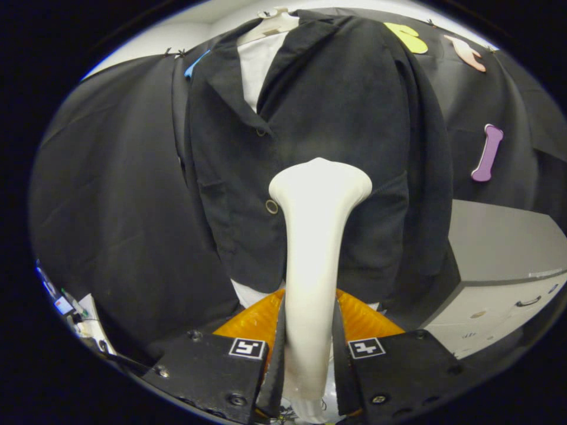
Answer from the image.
the steamer near (315, 236) → the hanging jacket near (336, 118) length (centimeters): 16.0
the spot at pixel (258, 192) → the spot at pixel (227, 187) length (centimeters): 5.9
the spot at pixel (455, 202) → the spot at pixel (258, 218) length (centimeters): 39.8
